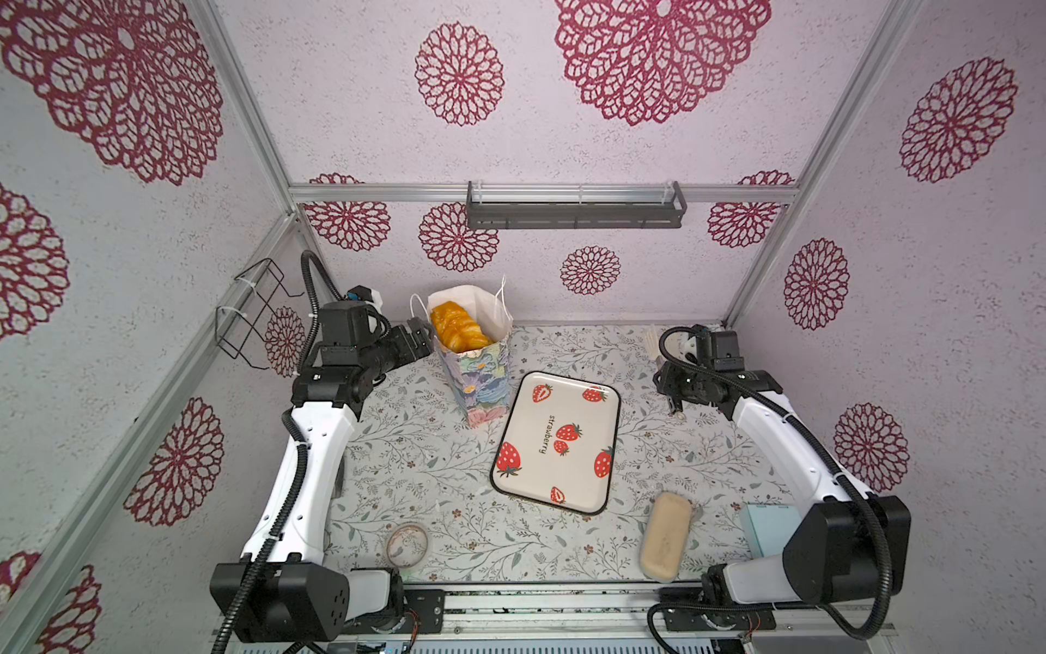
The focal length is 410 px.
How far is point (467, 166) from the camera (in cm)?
91.5
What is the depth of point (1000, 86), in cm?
57.3
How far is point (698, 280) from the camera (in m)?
1.175
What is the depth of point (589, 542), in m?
0.840
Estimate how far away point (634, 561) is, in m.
0.818
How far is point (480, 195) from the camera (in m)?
0.946
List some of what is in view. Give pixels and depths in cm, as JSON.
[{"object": "beige oblong bread loaf", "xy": [668, 521], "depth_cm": 83.8}, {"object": "clear tape roll", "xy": [409, 542], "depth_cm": 84.3}]
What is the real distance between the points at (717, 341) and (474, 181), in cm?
63.1
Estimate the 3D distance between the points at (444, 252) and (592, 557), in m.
0.826
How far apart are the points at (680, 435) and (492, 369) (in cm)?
50.1
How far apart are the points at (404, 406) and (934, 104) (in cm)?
118.9
